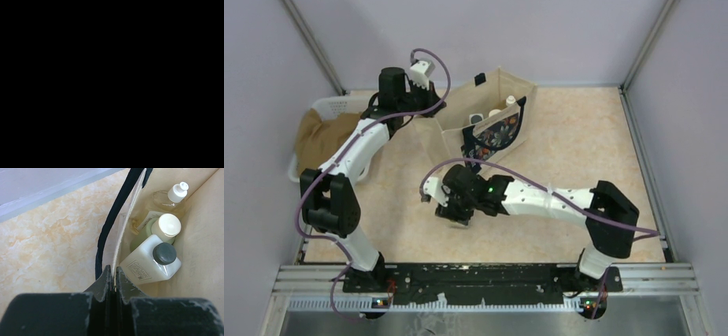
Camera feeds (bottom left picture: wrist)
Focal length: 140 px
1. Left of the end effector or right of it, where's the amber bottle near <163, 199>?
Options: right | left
right
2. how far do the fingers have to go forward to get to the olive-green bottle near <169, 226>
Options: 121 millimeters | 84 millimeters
121 millimeters
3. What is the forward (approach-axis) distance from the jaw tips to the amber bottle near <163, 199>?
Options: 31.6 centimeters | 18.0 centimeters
18.0 centimeters
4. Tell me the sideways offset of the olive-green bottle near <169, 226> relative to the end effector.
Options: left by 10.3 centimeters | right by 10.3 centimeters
right by 10.3 centimeters
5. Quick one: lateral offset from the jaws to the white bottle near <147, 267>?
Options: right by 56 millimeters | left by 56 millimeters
right by 56 millimeters
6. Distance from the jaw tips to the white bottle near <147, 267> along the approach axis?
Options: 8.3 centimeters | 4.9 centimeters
4.9 centimeters
